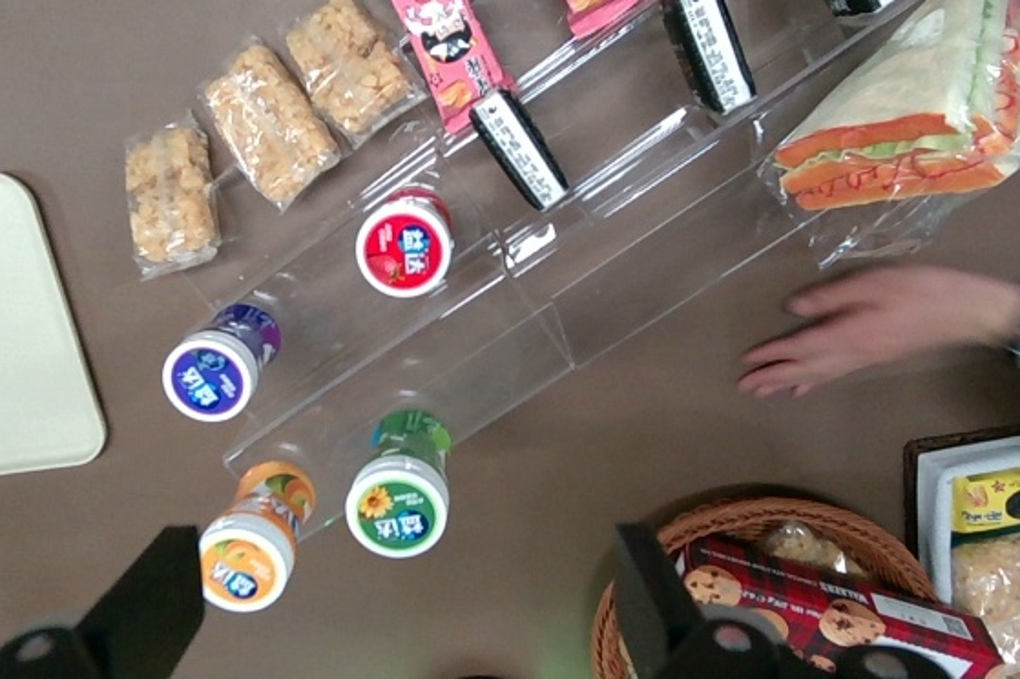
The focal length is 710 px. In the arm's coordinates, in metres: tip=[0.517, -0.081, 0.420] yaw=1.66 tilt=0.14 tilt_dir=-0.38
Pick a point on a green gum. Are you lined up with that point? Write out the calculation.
Green gum: at (398, 495)
Spot straight below the gripper: (482, 222)
Error right in the picture ≈ -0.038 m
Error up in the picture ≈ -0.111 m
Picture right, in the arm's axes = (cos(yaw), sin(yaw)) = (cos(1.66), sin(1.66)) = (-0.089, 0.996)
Picture up, in the arm's axes = (-sin(yaw), cos(yaw)) = (-0.996, -0.089)
Move = error right × picture right + error up × picture up = -0.038 × (-0.089, 0.996) + (-0.111) × (-0.996, -0.089) = (0.114, -0.028) m
New position = tip + move = (0.517, -0.081) + (0.114, -0.028) = (0.631, -0.109) m
Length of the move = √(0.114² + (-0.028)²) = 0.117 m
Lined up (within 0.02 m)? 0.117 ≥ 0.02, so no
